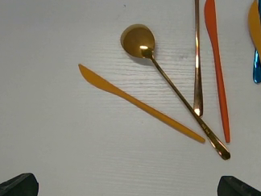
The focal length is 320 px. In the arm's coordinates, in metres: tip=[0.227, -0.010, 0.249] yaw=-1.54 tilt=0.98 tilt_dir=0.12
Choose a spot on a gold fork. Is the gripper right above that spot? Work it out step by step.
Gold fork: at (196, 27)
Spot straight below the gripper: (159, 176)
Error right in the image ≈ 0.046 m
Error up in the image ≈ 0.182 m
Image right, in the arm's axes = (cos(yaw), sin(yaw)) = (cos(-1.54), sin(-1.54)) = (0.031, -1.000)
Image up, in the arm's axes = (-sin(yaw), cos(yaw)) = (1.000, 0.031)
Move = error right × image right + error up × image up = 0.046 × (0.031, -1.000) + 0.182 × (1.000, 0.031) = (0.183, -0.040) m
Goal = tip + move = (0.227, -0.010) + (0.183, -0.040) = (0.410, -0.050) m
Length of the move = √(0.183² + (-0.040)²) = 0.187 m
Lined up (within 0.02 m)? 0.187 ≥ 0.02, so no
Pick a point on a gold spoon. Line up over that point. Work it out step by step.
Gold spoon: at (166, 80)
Spot straight below the gripper: (159, 176)
Error right in the image ≈ 0.009 m
Error up in the image ≈ 0.118 m
Image right, in the arm's axes = (cos(yaw), sin(yaw)) = (cos(-1.54), sin(-1.54)) = (0.031, -1.000)
Image up, in the arm's axes = (-sin(yaw), cos(yaw)) = (1.000, 0.031)
Move = error right × image right + error up × image up = 0.009 × (0.031, -1.000) + 0.118 × (1.000, 0.031) = (0.118, -0.005) m
Goal = tip + move = (0.227, -0.010) + (0.118, -0.005) = (0.345, -0.015) m
Length of the move = √(0.118² + (-0.005)²) = 0.118 m
Already lined up (within 0.02 m)? 0.118 ≥ 0.02, so no
